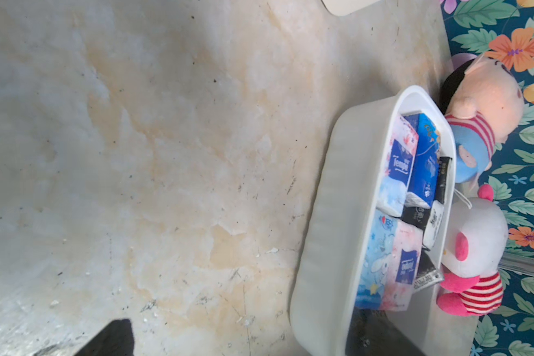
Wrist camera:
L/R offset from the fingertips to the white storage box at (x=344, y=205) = 0.07 meters to the right
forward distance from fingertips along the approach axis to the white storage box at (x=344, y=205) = 0.12 meters
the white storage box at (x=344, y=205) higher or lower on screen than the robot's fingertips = higher
